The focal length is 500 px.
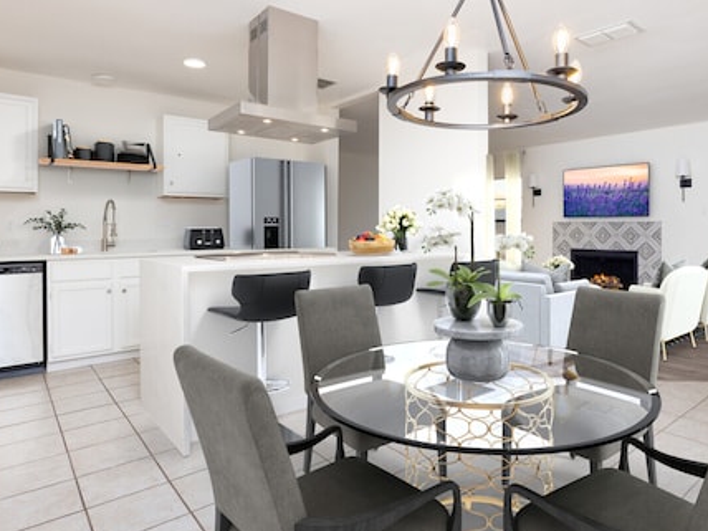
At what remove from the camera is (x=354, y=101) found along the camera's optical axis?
210 inches

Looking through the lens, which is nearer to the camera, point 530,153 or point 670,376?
point 670,376

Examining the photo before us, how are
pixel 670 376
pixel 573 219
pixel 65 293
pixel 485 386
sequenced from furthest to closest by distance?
pixel 573 219
pixel 65 293
pixel 670 376
pixel 485 386

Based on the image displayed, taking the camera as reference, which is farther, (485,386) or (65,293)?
(65,293)

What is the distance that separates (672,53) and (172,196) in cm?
488

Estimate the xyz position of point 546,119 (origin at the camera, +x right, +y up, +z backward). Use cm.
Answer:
(80, 60, -196)

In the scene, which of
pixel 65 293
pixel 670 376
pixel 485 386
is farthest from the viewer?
pixel 65 293

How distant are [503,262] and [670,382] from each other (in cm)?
174

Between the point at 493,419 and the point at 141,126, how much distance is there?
200 inches

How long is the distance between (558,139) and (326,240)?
4257 mm

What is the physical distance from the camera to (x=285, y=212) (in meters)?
5.48

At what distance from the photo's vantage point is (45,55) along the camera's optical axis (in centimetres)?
435

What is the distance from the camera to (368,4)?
316 centimetres

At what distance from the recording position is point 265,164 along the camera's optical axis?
5.28 meters

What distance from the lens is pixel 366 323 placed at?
7.88 ft

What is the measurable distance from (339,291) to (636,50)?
129 inches

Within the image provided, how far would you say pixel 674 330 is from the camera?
4.21 metres

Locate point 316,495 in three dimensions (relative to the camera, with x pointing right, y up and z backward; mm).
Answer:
(-92, -622, -1427)

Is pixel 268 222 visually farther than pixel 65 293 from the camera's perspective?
Yes

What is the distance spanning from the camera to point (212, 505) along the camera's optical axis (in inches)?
89.3

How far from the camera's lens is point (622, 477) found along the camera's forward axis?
4.68ft

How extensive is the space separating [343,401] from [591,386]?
33.2 inches

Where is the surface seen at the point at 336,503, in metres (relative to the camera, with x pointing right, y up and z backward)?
(-0.04, -0.62, -1.38)
